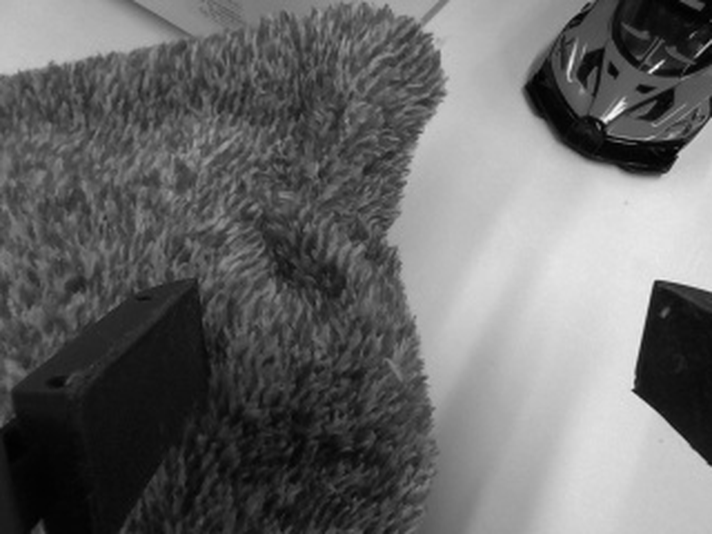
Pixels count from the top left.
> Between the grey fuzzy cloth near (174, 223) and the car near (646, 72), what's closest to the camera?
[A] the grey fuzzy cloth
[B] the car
[A]
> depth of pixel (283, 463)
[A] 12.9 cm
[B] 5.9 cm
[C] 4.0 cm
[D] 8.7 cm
[D]
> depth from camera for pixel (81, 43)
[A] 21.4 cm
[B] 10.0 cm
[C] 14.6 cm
[A]
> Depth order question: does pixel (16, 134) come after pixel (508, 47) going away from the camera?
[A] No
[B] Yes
[A]
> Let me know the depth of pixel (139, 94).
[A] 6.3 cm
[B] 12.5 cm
[B]
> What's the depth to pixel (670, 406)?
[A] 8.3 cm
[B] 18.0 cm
[A]
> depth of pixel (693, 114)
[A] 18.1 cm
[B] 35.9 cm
[A]
